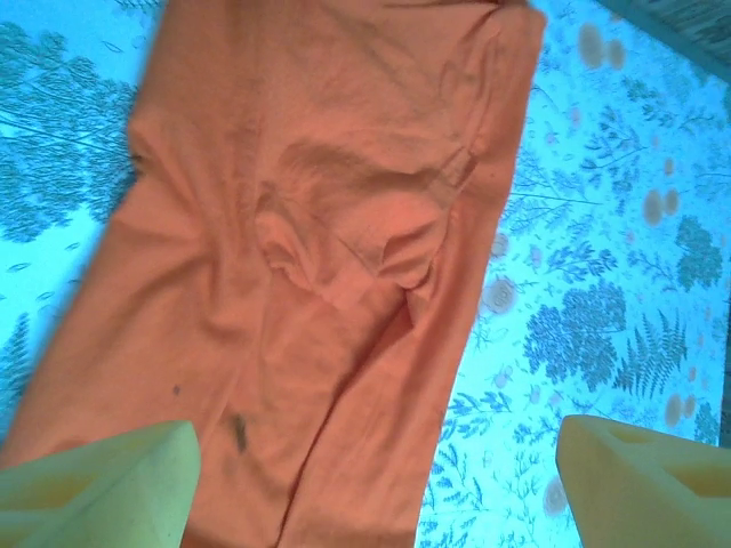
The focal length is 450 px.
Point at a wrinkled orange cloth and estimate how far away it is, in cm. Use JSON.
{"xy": [321, 263], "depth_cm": 25.3}
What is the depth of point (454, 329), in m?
0.32
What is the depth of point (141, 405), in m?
0.22
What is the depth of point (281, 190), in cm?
24.1
